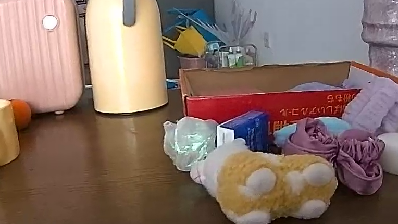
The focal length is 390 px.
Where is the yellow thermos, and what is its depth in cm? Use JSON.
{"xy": [124, 34], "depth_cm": 63.1}
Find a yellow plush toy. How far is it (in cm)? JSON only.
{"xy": [272, 183], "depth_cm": 28.7}
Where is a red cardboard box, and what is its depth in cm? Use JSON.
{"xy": [284, 103], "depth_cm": 45.6}
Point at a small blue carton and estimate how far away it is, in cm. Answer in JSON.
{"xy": [245, 124], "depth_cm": 40.5}
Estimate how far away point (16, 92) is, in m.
0.66
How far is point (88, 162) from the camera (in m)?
0.47
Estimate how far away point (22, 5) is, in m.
0.62
